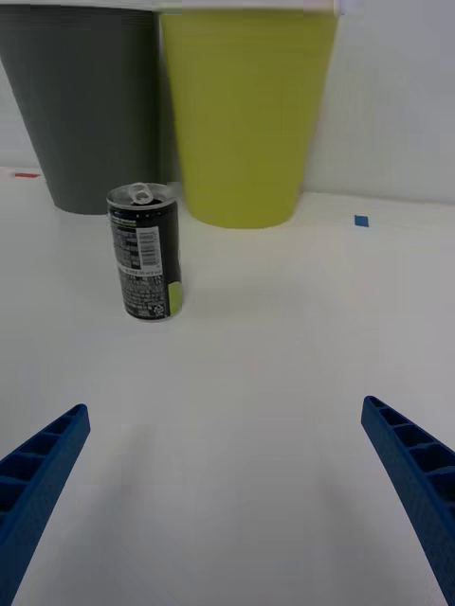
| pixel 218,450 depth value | 8.7 in |
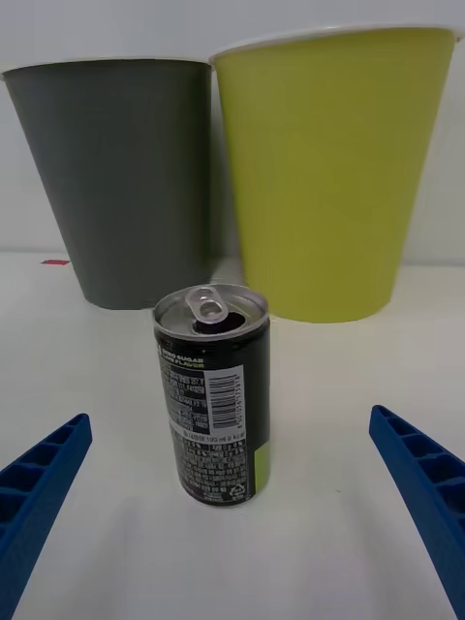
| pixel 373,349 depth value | 12.5 in |
